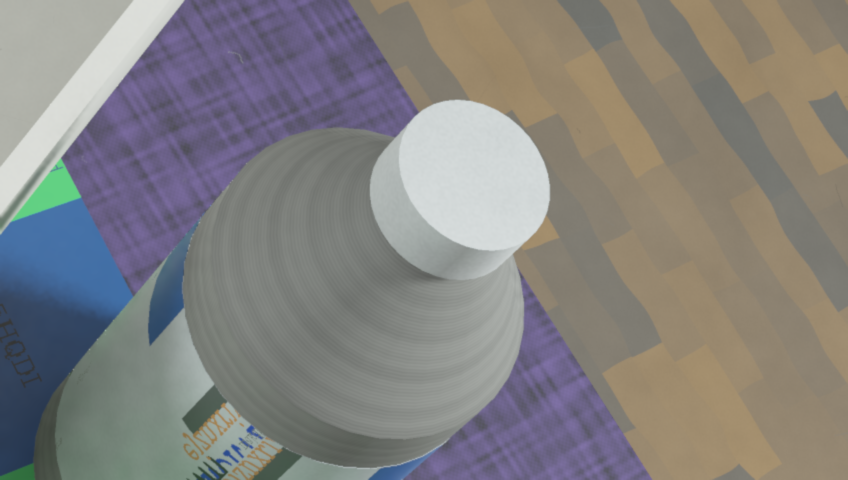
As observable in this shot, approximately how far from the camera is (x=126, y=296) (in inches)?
27.69

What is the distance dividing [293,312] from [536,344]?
0.17 meters

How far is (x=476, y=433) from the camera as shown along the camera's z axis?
2.388 feet

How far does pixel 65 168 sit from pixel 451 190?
6.82 inches

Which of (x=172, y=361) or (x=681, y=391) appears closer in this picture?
(x=172, y=361)

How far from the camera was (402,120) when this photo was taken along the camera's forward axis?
2.483 ft

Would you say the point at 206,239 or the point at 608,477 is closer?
the point at 206,239

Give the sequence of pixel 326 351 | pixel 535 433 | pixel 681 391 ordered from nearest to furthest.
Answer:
pixel 326 351, pixel 535 433, pixel 681 391

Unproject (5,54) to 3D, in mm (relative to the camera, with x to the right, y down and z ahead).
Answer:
(-95, -42, 714)

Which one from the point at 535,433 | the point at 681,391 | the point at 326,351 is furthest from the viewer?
the point at 681,391

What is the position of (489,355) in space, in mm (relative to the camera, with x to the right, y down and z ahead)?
(12, 22, 594)

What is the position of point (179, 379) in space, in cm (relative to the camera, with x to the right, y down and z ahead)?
(-4.7, 2.7, 60.6)

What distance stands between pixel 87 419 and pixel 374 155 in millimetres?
102

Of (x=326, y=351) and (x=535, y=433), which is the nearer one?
(x=326, y=351)

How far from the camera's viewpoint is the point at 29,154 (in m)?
0.57

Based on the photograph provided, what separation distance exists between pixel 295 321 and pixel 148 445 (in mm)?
61

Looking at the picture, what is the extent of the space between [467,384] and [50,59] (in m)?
0.17

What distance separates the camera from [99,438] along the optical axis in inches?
25.25

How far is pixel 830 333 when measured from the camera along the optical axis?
1.59 metres

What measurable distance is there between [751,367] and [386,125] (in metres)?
0.83

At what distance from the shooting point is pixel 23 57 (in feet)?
2.35

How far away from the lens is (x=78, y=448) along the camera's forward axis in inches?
25.64

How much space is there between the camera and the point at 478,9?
1.58 metres
